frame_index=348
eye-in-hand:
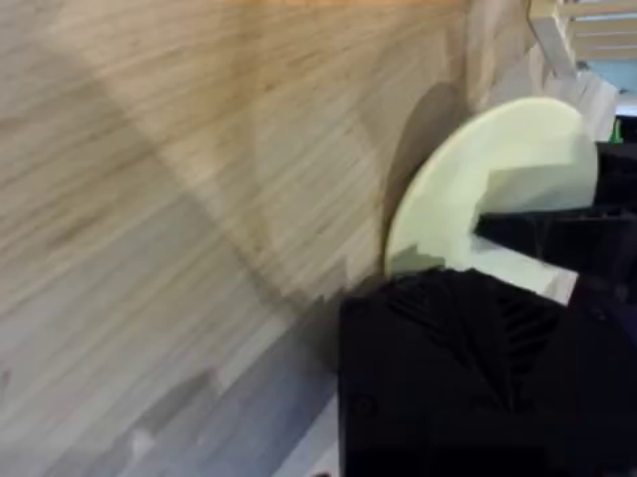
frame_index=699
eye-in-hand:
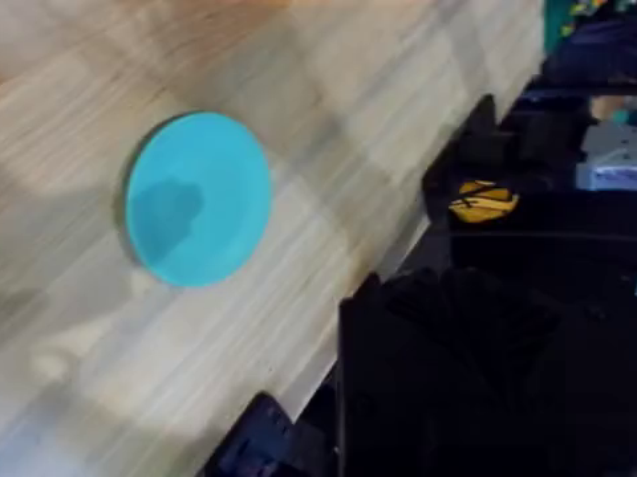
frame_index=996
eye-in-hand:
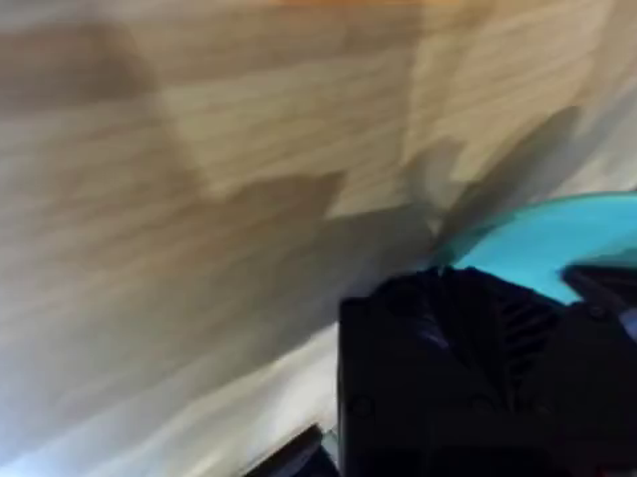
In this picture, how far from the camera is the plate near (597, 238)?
about 19.9cm
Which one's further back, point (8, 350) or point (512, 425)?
point (512, 425)
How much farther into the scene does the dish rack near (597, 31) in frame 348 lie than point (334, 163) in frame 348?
about 15.7cm
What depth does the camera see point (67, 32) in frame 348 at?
about 8.0cm
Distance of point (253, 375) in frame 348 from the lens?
about 13.5cm
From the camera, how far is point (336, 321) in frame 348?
about 16.8cm
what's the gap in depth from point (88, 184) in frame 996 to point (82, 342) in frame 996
about 2.5cm
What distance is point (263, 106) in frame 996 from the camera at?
about 7.1cm
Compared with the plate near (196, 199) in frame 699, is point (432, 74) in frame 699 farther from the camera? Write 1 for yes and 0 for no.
1
